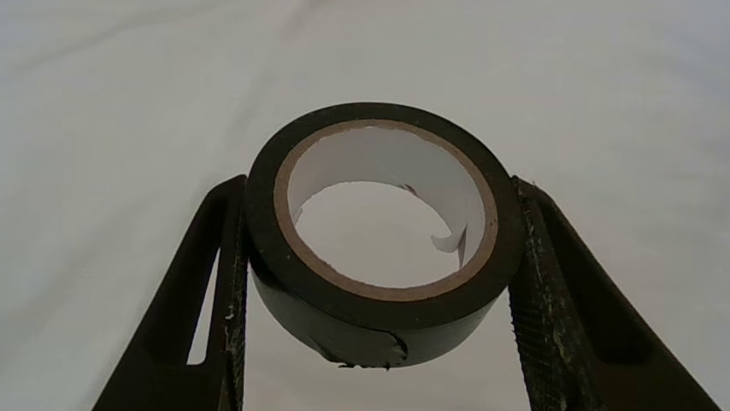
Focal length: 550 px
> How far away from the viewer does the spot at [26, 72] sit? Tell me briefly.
Its depth is about 0.34 m.
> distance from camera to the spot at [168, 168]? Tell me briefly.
0.32 m.
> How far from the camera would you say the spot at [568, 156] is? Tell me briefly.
0.33 m.
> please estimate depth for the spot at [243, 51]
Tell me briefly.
0.36 m from the camera.
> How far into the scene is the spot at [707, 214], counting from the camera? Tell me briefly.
Maybe 0.34 m.
